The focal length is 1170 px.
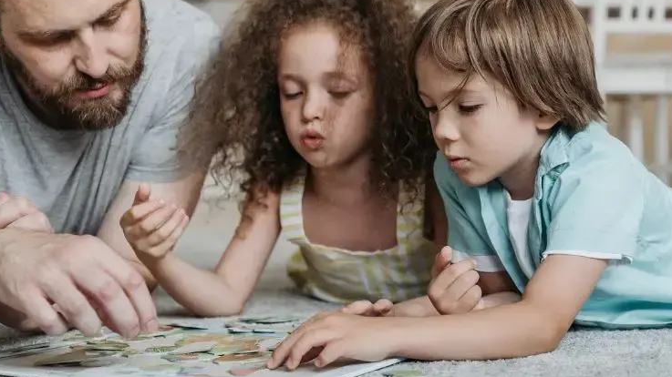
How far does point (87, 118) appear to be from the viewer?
1467mm

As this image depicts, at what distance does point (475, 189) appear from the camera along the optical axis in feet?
4.69

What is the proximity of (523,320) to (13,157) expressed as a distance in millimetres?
718

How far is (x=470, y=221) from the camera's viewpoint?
57.3 inches

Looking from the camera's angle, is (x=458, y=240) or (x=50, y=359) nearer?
(x=50, y=359)

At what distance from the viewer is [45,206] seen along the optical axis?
160cm

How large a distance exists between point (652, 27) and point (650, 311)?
8.80ft

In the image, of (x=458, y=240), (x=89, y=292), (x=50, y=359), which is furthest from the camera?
(x=458, y=240)

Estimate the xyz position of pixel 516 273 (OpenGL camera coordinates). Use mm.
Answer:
(226, -107, -1448)

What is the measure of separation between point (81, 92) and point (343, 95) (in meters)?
0.33

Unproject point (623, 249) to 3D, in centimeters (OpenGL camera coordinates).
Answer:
(32, -7, -127)

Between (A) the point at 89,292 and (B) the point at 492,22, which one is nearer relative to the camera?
(A) the point at 89,292

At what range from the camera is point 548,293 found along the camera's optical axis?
1241 mm

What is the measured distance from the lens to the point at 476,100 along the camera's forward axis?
4.33 ft

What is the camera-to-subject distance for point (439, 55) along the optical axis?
1336 millimetres

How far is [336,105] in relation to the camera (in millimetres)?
1542

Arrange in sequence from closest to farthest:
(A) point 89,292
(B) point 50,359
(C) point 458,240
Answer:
1. (A) point 89,292
2. (B) point 50,359
3. (C) point 458,240

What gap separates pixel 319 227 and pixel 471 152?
1.45 feet

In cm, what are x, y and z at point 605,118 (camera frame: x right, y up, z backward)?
(34, 9, -143)

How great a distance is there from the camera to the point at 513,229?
1402 mm

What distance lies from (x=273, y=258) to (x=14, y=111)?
1.24 metres

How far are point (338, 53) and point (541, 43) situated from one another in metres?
0.31
